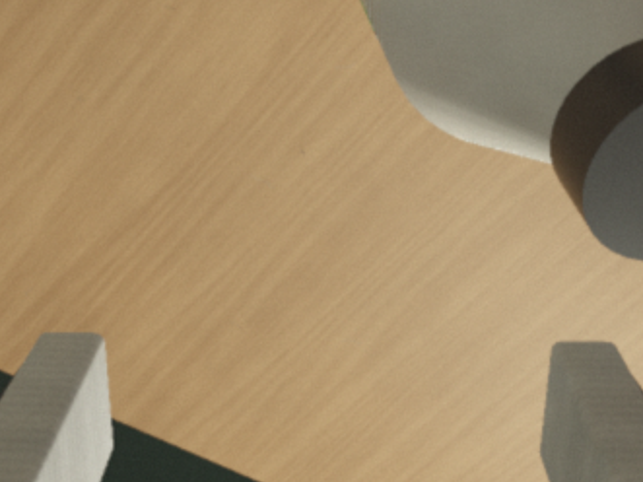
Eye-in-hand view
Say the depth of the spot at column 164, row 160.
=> 0.331m
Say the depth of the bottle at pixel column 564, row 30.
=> 0.138m
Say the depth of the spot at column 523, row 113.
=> 0.146m
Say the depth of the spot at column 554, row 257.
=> 0.387m
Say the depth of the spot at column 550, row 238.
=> 0.380m
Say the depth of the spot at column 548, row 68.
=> 0.139m
